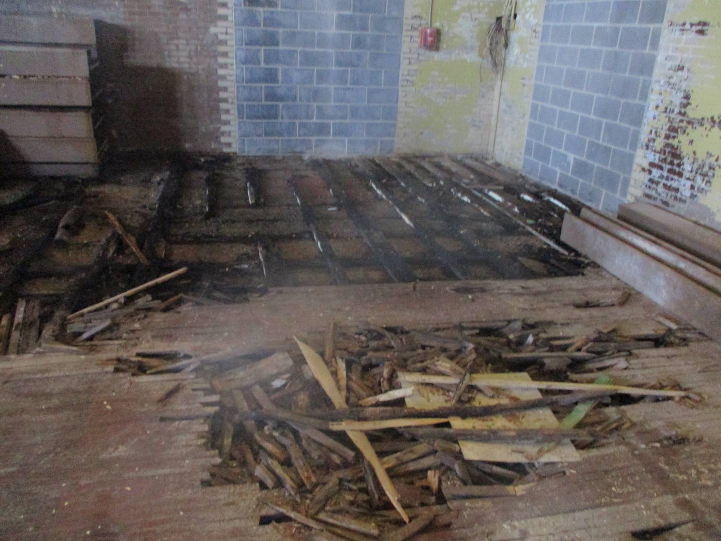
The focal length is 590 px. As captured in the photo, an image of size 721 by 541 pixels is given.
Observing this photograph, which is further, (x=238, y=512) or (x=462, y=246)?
(x=462, y=246)

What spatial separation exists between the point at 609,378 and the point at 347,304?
5.05ft

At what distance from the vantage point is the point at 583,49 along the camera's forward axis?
6207mm

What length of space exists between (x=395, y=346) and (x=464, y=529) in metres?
1.20

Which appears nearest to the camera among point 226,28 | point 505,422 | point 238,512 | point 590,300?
point 238,512

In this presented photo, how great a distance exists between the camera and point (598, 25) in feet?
19.6

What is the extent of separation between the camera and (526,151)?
24.1 ft

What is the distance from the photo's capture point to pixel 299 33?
289 inches

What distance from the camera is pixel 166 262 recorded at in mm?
4309

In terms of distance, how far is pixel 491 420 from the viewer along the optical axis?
8.86 ft

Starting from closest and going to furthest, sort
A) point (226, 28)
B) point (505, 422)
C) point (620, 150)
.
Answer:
point (505, 422), point (620, 150), point (226, 28)

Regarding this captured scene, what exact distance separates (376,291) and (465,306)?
58 cm

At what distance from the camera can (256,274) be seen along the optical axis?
4.22m

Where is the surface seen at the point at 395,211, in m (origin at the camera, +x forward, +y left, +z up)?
(5.79, -0.34, 0.57)

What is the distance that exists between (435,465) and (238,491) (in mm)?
795

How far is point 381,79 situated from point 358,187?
1967 mm

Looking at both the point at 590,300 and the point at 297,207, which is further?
the point at 297,207

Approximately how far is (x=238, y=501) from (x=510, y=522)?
1.01 metres

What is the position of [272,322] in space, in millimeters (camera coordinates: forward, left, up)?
(3434, 507, -302)

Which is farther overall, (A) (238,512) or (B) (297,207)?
(B) (297,207)

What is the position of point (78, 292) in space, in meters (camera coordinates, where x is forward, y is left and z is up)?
(3.70, 1.75, -0.14)

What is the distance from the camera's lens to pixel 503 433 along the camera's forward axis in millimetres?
2576

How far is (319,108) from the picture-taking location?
25.3 ft
